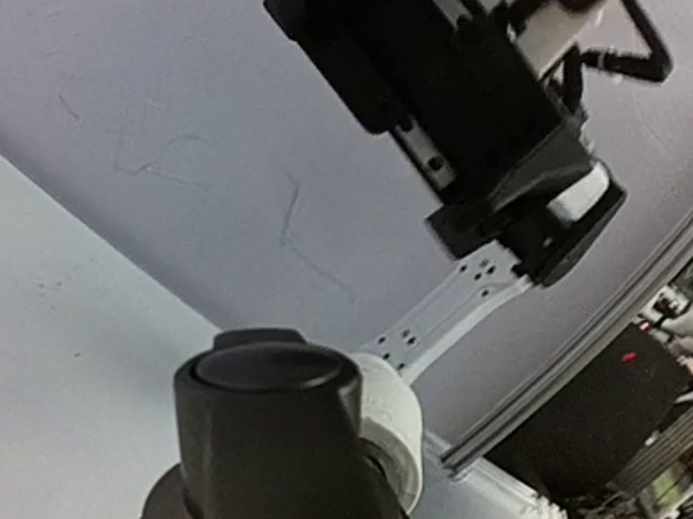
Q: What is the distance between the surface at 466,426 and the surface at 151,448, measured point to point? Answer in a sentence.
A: I'd say 47.8 cm.
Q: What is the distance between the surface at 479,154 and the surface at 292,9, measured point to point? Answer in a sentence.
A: I'd say 9.2 cm.
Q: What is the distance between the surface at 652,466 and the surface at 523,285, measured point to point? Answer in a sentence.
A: I'd say 264.1 cm.
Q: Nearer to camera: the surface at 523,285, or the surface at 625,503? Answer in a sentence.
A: Pretty sure it's the surface at 523,285.
